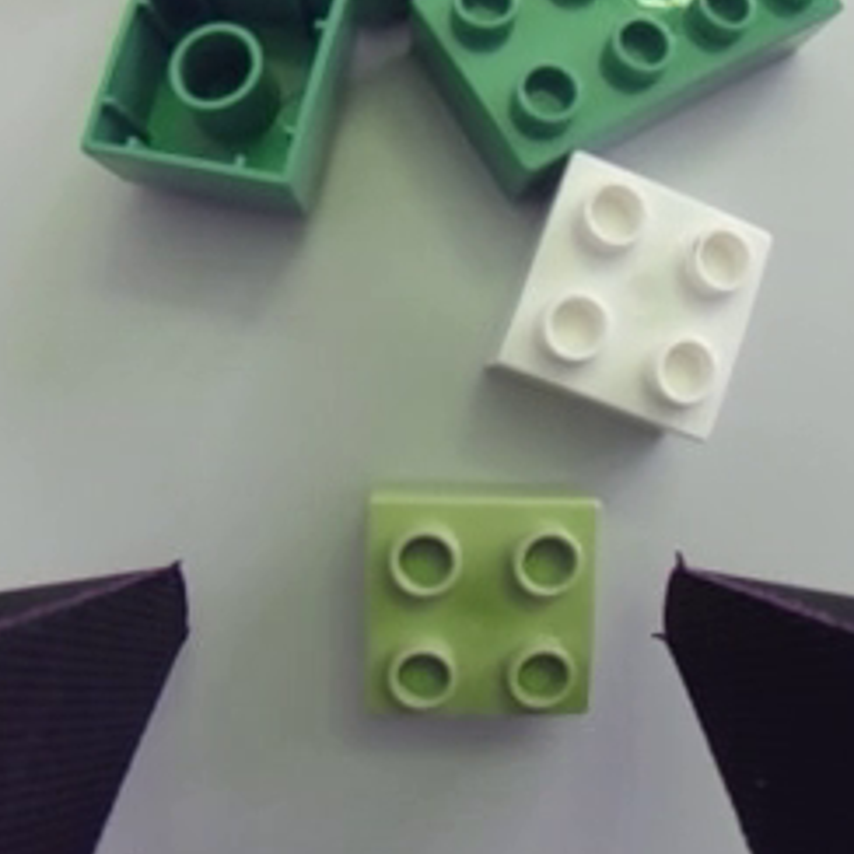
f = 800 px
Query: Someone meant to say 'the right one' of the small white brick near (x=631, y=320) and the small green brick near (x=481, y=558), as the camera sees them, but said 'the left one' by mistake. Which did they intend, the small green brick near (x=481, y=558) or the small white brick near (x=631, y=320)?
Result: the small white brick
Query: Printing this photo line by line beginning at the top, would the small white brick near (x=631, y=320) start printing later than the small green brick near (x=481, y=558)?
Result: no
Query: If the photo were flipped horizontally, which side would the small white brick near (x=631, y=320) be on, right or left?
Result: left
